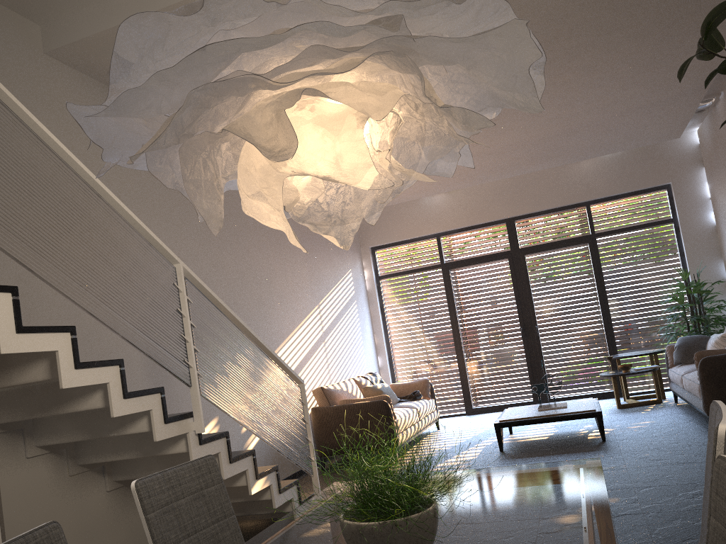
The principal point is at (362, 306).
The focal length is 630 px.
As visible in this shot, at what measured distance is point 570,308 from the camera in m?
9.42

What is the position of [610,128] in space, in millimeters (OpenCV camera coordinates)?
(2988, -2154, 7592)

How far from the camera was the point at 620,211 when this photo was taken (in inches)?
363

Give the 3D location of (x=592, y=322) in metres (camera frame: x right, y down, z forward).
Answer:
(3.40, 0.24, 9.32)

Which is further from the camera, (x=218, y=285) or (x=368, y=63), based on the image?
(x=218, y=285)

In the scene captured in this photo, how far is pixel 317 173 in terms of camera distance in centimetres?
144

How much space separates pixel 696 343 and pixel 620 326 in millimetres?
1900

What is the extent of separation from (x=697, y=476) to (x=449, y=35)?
4.08 meters

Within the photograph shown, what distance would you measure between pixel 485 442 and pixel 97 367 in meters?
5.03

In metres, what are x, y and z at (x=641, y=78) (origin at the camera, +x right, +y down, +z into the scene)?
(2.71, -2.22, 6.11)

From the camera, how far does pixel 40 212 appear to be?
2748mm

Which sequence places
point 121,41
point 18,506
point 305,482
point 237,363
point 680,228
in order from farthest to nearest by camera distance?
point 680,228, point 305,482, point 237,363, point 18,506, point 121,41

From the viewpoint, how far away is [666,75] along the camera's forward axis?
20.1 ft

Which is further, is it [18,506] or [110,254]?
[18,506]

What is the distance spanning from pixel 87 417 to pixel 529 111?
300 cm

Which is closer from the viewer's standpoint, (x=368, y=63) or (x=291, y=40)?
(x=291, y=40)

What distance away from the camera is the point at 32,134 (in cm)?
278

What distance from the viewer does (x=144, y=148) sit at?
4.06ft

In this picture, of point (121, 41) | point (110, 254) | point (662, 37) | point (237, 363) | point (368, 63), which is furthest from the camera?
point (662, 37)

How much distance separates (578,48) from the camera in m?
5.22

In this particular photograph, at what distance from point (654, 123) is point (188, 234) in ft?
18.9

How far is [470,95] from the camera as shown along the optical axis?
155 centimetres

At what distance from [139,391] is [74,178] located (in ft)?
3.59
